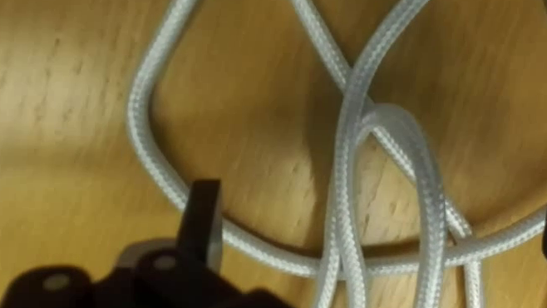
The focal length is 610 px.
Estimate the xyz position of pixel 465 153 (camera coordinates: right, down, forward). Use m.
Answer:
(0.062, 0.000, 0.198)

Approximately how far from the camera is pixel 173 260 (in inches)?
4.57

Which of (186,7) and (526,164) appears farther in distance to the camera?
(526,164)

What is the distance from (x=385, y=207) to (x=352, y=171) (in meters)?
0.021

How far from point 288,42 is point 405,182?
0.060 metres

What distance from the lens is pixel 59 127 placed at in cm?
17.8

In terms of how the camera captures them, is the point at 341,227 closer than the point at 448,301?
Yes

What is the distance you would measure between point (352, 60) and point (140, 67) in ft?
0.208

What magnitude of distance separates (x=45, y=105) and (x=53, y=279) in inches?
3.22

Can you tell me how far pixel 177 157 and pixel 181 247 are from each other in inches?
2.55

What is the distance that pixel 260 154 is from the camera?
188 mm

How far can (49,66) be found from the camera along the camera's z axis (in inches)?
6.80

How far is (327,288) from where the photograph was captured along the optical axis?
195 millimetres

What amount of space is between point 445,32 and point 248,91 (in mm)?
63

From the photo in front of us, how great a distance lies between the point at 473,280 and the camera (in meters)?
0.205

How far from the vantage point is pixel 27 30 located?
169 millimetres

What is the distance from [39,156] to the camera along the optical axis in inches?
7.06

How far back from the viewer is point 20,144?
0.583 feet

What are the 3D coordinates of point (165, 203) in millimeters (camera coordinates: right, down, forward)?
(-33, 15, 189)

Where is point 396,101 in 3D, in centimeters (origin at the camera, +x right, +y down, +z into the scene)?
(3.8, -1.7, 19.0)
